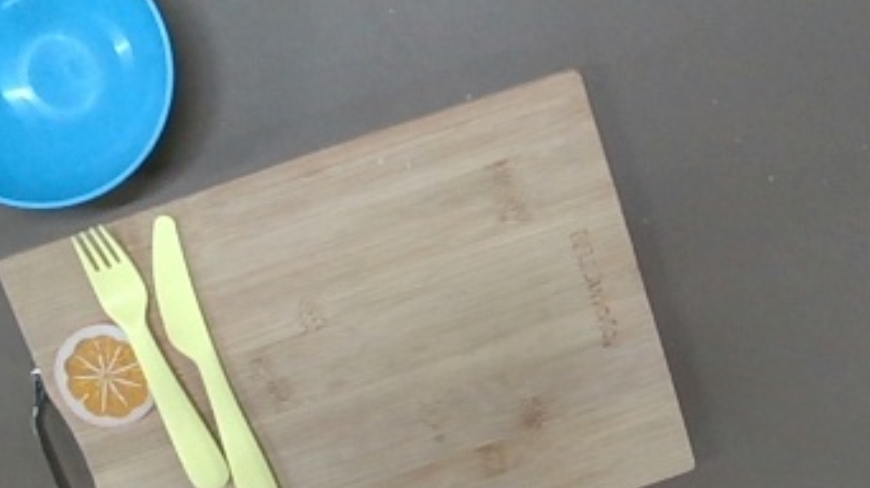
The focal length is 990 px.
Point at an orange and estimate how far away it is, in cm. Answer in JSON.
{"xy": [97, 369], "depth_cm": 53.3}
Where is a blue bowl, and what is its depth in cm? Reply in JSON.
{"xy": [29, 59], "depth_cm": 50.6}
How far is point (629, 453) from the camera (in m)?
0.562
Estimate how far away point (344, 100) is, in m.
0.533
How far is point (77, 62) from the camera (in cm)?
50.9
